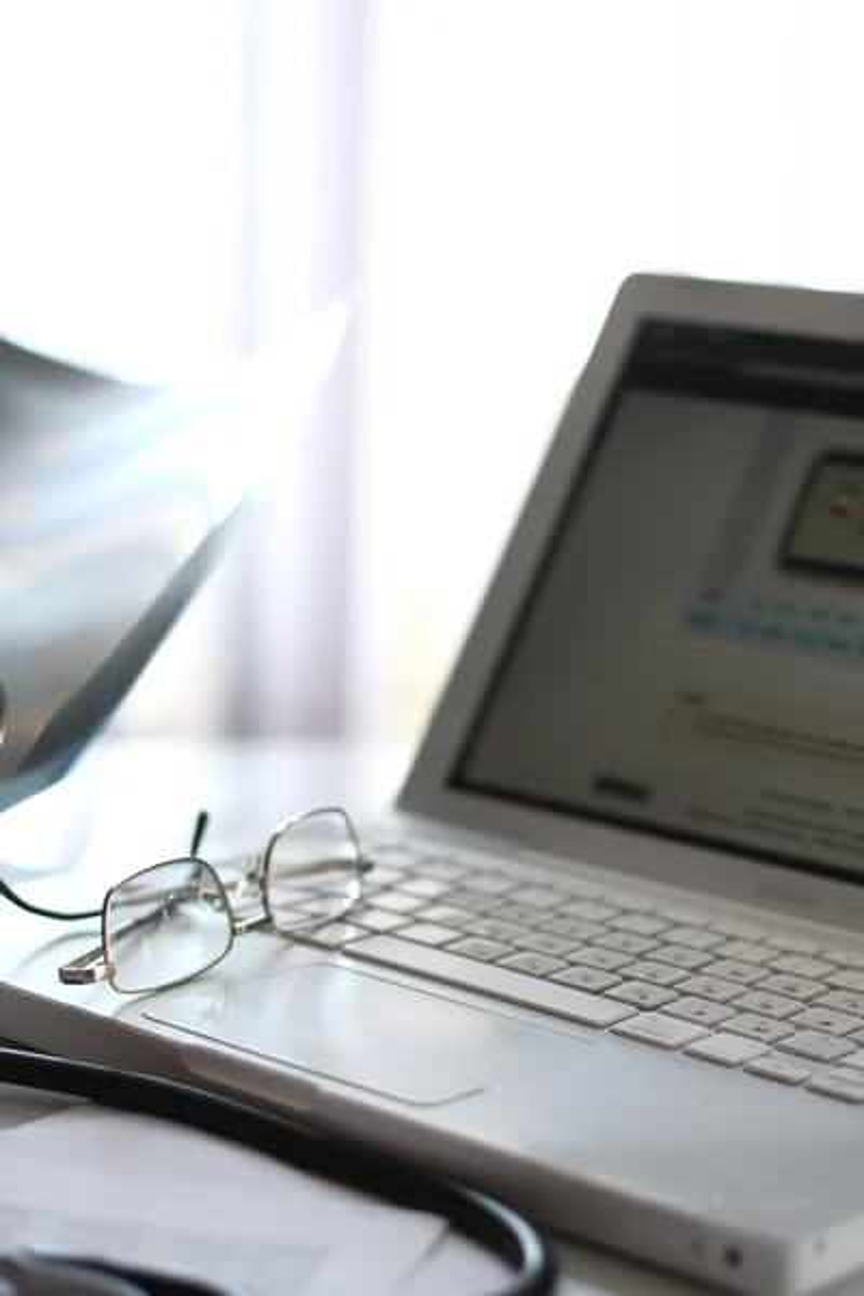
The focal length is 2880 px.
How far does point (x=612, y=1074) lie from the point of view of this shot? Tell me briefly.
Answer: Roughly 73.2 cm from the viewpoint.
Depth of the keyboard key located at (x=491, y=981) from the viewer? Tell me briefly.
Answer: Approximately 79.6 cm.
Hey, which is nearer the camera, the eyeglass lens located at (x=167, y=925) or point (x=716, y=309)? Tell me briefly.
Answer: Pretty sure it's the eyeglass lens located at (x=167, y=925).
What's the depth of the eyeglasses in this frame? Tell me briefly.
Answer: Approximately 82.8 cm.
